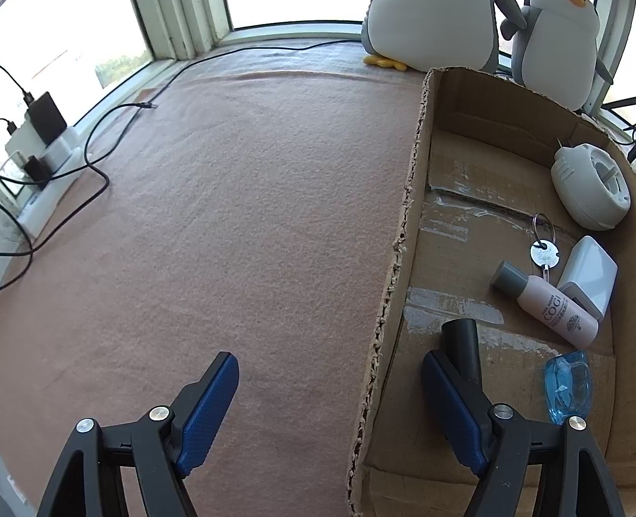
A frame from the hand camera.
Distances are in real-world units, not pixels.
Prompt: What's the straight distance from point (181, 179) over to point (162, 217)?
Response: 0.039 m or so.

Prompt: What's the straight distance from point (402, 427) over to point (553, 177)?
Response: 0.204 m or so.

Prompt: What's the straight distance from point (485, 444) over to point (308, 128)?
Response: 0.238 m or so.

